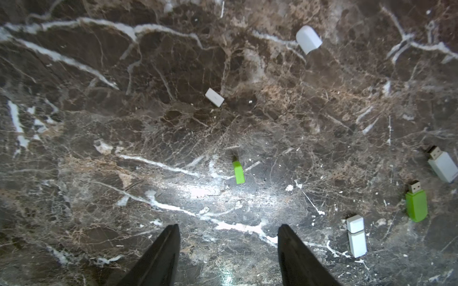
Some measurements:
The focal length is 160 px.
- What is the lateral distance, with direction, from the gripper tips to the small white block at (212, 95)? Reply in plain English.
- About 13 millimetres to the left, I think.
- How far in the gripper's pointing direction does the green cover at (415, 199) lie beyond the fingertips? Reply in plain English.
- 88 millimetres.
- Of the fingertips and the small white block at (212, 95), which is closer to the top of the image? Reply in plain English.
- The small white block at (212, 95) is nearer the top of the image than the fingertips.
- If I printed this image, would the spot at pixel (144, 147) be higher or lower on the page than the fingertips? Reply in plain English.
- The spot at pixel (144, 147) is higher in the image.
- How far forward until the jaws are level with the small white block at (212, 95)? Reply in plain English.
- 81 millimetres more.
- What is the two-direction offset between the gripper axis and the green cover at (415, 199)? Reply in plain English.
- The gripper should go 240 millimetres to the right and 63 millimetres down.
